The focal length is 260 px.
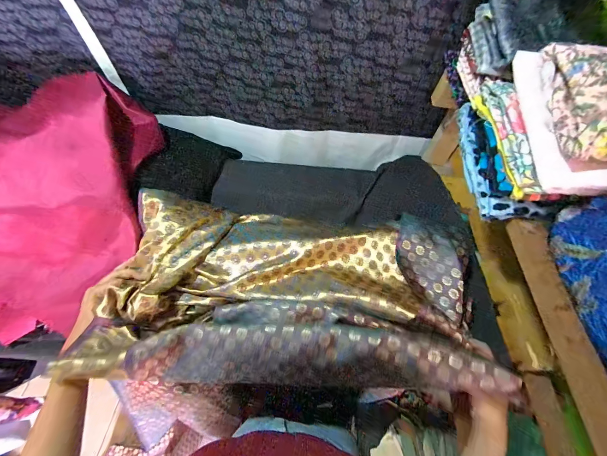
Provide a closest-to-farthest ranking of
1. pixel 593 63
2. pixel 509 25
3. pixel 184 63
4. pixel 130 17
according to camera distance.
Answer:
pixel 593 63 → pixel 509 25 → pixel 130 17 → pixel 184 63

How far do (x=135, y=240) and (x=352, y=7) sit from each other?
0.631 metres

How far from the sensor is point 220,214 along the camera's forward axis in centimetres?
52.8

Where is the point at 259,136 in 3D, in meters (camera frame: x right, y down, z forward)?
(-0.144, -0.300, 0.863)

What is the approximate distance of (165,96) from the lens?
74.4 cm

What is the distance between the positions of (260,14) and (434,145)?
0.545m

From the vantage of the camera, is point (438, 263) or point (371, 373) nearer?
point (371, 373)

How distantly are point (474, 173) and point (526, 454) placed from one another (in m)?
0.682

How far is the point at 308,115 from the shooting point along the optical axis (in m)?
0.745

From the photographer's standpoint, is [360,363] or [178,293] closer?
[360,363]

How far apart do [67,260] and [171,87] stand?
52.9 cm

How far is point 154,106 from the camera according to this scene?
76.1cm

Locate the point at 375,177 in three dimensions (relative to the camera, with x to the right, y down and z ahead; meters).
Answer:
(0.175, -0.122, 0.643)

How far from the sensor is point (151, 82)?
2.314 ft

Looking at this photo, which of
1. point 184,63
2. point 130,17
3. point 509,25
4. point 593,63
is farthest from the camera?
point 184,63

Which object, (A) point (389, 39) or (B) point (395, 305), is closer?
(B) point (395, 305)

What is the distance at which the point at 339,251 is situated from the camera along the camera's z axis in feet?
1.565

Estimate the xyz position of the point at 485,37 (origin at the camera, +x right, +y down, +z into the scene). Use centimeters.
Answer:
(29.9, -31.3, 43.3)

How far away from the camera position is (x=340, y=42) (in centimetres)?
60.1

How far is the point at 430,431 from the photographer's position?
1.925 feet

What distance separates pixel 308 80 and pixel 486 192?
19.71 inches

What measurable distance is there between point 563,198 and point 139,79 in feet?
3.035

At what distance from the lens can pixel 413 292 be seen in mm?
453
